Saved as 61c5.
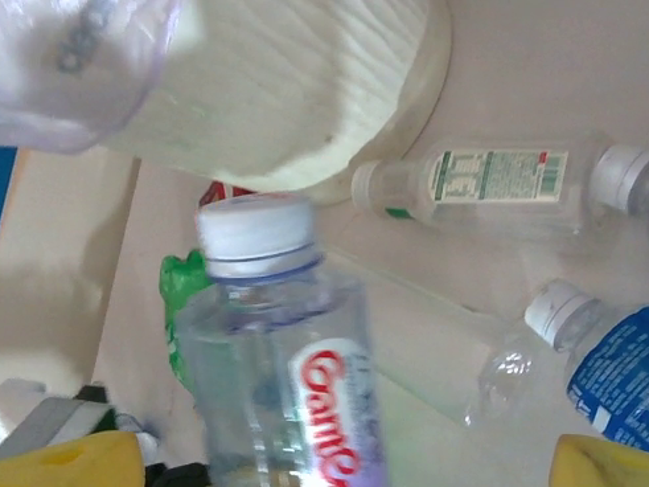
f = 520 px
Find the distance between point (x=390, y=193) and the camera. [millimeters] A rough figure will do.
335 mm
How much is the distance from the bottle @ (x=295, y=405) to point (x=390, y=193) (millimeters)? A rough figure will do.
223 mm
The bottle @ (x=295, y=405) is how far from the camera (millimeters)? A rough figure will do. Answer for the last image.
130 mm
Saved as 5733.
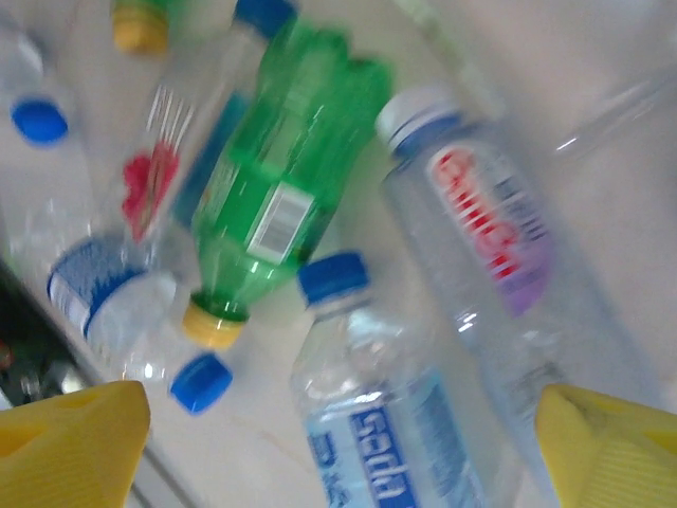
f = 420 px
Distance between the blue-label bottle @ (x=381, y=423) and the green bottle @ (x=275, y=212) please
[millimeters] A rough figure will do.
95 mm
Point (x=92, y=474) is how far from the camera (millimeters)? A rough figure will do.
75 mm
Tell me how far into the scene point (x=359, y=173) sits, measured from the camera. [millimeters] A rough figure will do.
220 mm
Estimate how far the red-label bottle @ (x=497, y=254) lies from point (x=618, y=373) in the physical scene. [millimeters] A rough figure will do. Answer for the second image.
61 mm
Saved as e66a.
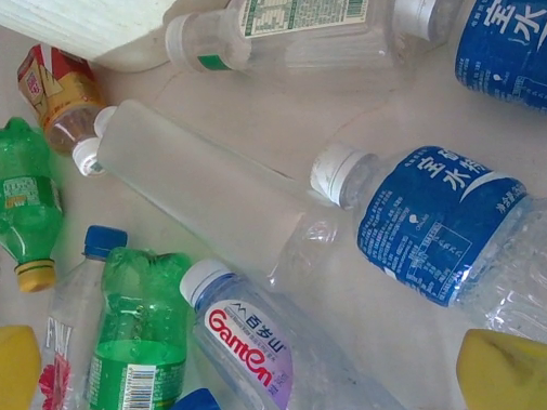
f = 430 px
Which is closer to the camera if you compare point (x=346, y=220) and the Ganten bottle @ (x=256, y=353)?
the Ganten bottle @ (x=256, y=353)
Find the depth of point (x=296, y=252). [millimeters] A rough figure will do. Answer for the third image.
226 mm
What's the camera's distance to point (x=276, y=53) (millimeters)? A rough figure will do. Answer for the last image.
240 mm
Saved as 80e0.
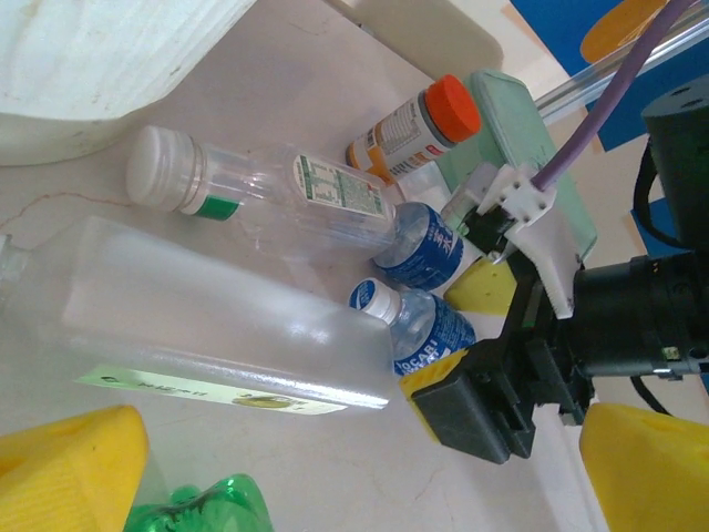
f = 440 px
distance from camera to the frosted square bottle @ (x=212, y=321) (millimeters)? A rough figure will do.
179 mm
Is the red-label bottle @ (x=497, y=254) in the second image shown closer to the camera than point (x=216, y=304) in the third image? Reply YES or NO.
YES
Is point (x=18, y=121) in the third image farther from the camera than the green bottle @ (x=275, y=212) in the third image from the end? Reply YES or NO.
YES
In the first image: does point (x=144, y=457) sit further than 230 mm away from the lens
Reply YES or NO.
YES
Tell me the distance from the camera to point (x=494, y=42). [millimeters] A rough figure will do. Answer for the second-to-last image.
179 mm
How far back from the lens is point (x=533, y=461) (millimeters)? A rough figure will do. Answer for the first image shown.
278 mm
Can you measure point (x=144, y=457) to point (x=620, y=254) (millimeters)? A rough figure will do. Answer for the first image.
473 mm
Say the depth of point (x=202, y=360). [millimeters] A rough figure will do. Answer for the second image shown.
222 mm
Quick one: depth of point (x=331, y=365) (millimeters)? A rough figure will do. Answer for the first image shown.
131 mm
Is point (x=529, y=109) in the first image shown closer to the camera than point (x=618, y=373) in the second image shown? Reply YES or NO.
NO
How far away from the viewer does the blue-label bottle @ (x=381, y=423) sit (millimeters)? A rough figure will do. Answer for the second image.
157 mm
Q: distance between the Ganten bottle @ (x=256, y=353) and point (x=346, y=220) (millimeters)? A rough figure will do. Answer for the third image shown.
94 mm
